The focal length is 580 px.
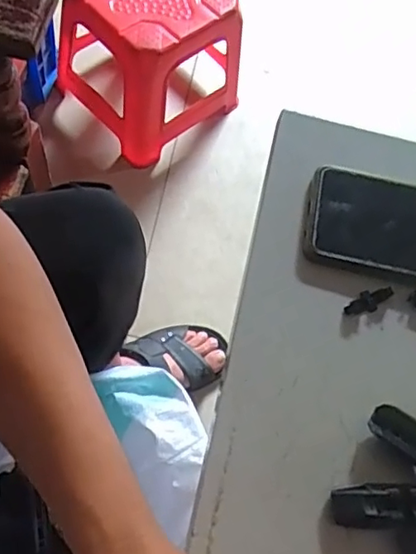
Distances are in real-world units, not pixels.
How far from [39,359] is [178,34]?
0.71 m

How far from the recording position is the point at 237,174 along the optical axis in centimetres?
105.2

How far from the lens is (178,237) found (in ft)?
3.32

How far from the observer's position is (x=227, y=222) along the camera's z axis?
1.02 meters

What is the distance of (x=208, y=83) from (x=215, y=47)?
0.13 metres

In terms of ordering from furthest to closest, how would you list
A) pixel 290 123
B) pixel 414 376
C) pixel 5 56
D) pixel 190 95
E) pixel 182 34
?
pixel 190 95 → pixel 182 34 → pixel 5 56 → pixel 290 123 → pixel 414 376

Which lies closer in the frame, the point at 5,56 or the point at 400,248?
the point at 400,248

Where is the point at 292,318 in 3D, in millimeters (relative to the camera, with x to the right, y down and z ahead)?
(55, 27, 386)

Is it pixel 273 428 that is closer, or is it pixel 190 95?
pixel 273 428

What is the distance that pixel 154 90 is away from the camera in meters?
0.91

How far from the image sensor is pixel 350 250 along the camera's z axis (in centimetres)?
40.0

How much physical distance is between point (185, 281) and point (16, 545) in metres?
0.48

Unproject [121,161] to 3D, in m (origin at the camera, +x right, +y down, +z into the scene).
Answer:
(-0.156, -0.210, 1.026)

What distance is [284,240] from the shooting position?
404 millimetres

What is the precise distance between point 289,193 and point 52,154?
755 millimetres

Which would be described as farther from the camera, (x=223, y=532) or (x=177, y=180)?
(x=177, y=180)

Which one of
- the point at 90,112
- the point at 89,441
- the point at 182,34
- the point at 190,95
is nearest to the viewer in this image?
the point at 89,441

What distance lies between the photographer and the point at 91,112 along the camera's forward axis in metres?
1.02

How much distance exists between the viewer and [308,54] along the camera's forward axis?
3.636ft

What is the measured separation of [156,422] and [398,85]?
3.199 ft

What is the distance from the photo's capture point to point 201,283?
0.98 meters

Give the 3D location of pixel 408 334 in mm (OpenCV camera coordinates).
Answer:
(130, 37, 393)

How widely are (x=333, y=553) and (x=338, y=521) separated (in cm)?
1.7
